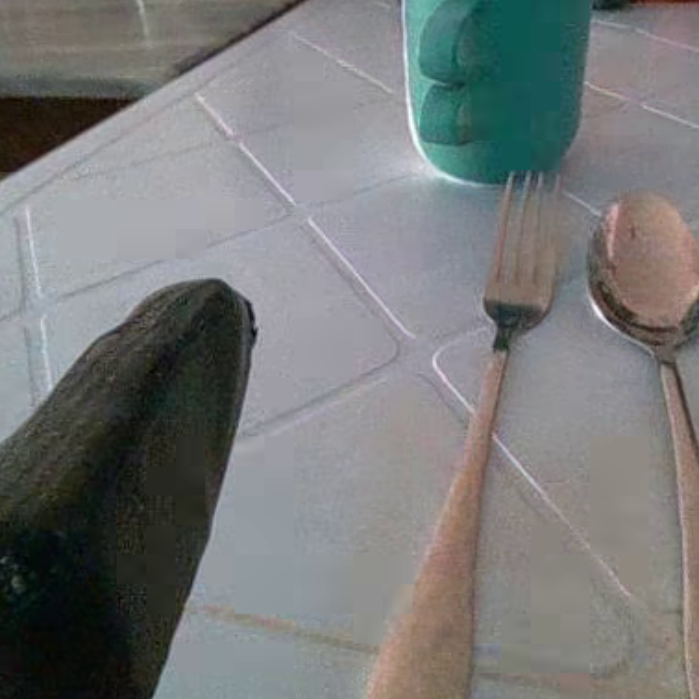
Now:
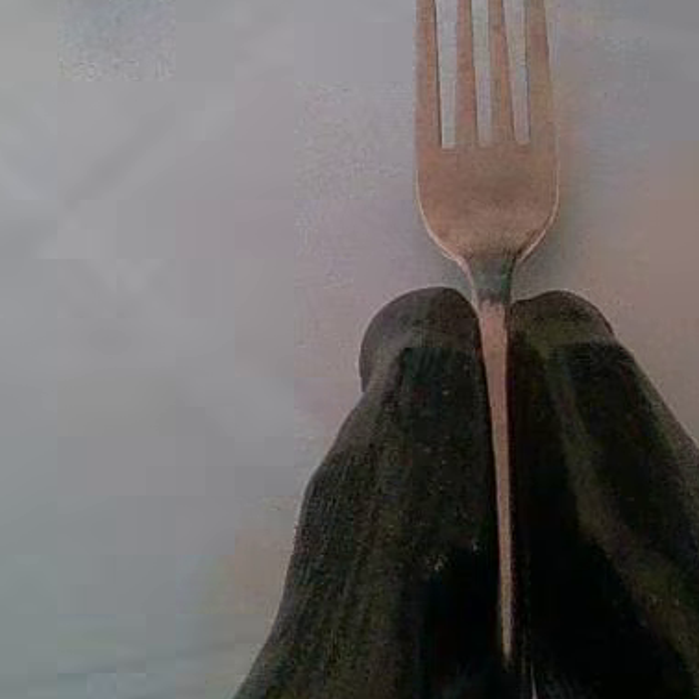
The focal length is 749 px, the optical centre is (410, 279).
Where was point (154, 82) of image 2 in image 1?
[203, 232]
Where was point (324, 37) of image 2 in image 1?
[307, 238]
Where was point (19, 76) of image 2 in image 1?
[136, 202]
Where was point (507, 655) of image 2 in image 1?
on the gripper
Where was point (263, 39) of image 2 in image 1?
[276, 227]
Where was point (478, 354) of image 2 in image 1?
on the gripper
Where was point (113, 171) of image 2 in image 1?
[149, 275]
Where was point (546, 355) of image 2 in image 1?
on the gripper
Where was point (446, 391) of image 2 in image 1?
on the gripper
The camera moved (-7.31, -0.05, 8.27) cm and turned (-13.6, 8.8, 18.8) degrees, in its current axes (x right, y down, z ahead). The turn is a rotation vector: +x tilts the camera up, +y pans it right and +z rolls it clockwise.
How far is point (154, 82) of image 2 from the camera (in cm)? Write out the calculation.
In image 1: (203, 232)
Lens distortion: small
Corrected for the turn = (203, 232) rotated by (13.6, -8.8, -18.8) degrees = (29, 140)
Disparity in x = 29 - 154 = -125 px
Pixels from centre = 29 - 410 = -381 px
Depth = (focal length × move right - pixels from centre × move ahead) / disparity = (749 × (-7.31) - (-381) × 8.27) / (-125) = (-5475.19 - (-3150.87)) / (-125) = -2324.32 / (-125) = 18.6 cm
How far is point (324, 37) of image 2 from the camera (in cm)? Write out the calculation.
In image 1: (307, 238)
Lens distortion: small
Corrected for the turn = (307, 238) rotated by (13.6, -8.8, -18.8) degrees = (143, 111)
Disparity in x = 143 - 324 = -181 px
Pixels from centre = 143 - 410 = -267 px
Depth = (focal length × move right - pixels from centre × move ahead) / disparity = (749 × (-7.31) - (-267) × 8.27) / (-181) = (-5475.19 - (-2208.09)) / (-181) = -3267.1 / (-181) = 18.1 cm
